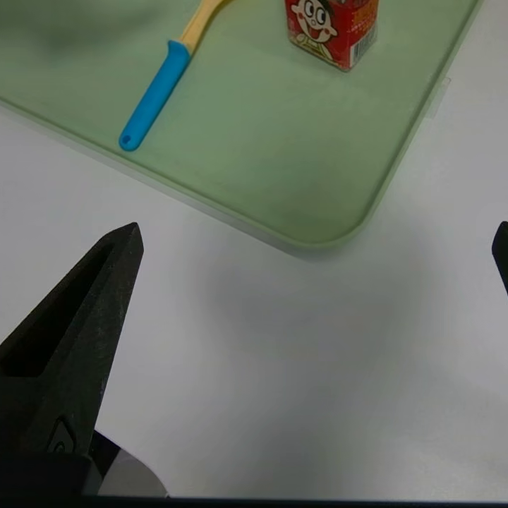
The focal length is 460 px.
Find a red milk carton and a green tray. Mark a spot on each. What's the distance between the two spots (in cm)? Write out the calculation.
Red milk carton: at (331, 23), depth ~ 25.6 cm
Green tray: at (277, 140), depth ~ 28.4 cm
Offset in the image plane ~ 6.6 cm
Depth offset = 28.4 - 25.6 = 2.8 cm
Straight-line distance = sqrt(offset in the image plane**2 + depth offset**2) = sqrt(6.6**2 + 2.8**2) = 7.2 cm
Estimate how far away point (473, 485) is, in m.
0.220
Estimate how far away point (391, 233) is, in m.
0.259
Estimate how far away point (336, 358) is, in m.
0.246
